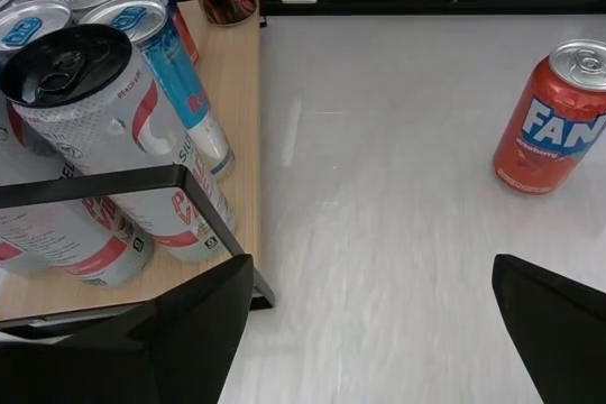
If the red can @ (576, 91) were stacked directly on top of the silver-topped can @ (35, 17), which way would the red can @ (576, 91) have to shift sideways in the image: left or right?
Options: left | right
left
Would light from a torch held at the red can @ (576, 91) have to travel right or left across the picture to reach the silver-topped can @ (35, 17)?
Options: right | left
left
